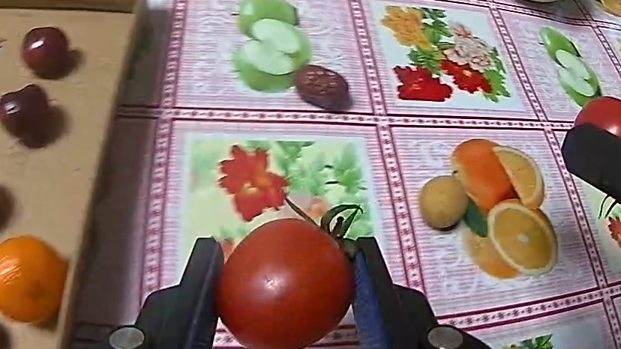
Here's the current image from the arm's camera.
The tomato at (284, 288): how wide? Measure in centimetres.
3.4 centimetres.
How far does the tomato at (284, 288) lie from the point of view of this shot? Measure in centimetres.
9.9 centimetres.
